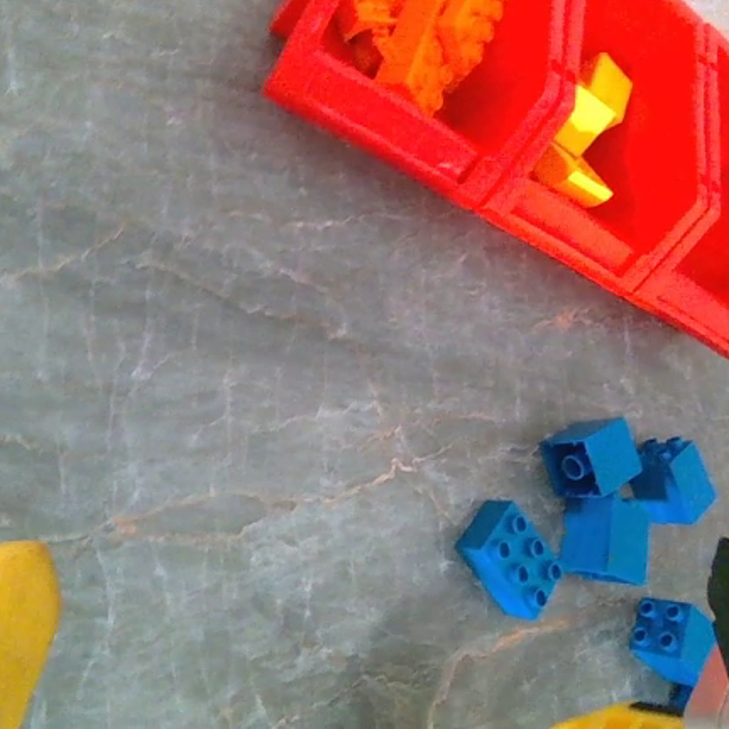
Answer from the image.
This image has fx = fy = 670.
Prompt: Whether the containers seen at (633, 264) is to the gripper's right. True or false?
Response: True.

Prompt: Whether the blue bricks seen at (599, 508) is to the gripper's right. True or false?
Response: True.

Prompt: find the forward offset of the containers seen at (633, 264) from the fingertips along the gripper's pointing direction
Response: About 28.7 centimetres.

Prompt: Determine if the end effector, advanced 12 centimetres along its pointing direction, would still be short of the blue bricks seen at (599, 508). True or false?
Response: True.

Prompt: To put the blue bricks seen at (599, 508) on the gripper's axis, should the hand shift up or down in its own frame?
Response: Down.

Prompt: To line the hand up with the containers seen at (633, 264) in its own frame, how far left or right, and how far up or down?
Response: 14.4 centimetres right, 6.1 centimetres down.

